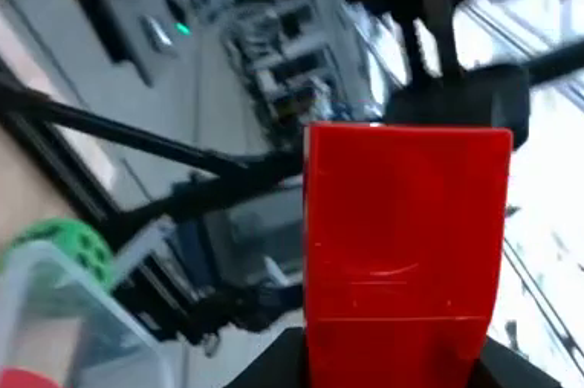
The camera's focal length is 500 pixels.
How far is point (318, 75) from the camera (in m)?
5.33
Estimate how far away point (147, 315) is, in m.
0.82
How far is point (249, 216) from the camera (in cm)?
256.3
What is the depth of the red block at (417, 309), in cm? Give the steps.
True size ≈ 3.1 cm
Opposite edges: (304, 306), (492, 311)
Apparent size = √((492 - 304)² + (311 - 306)²) = 188 px
Depth = focal length × true size / apparent size = 500 × 3.1 / 188 = 8.2 cm
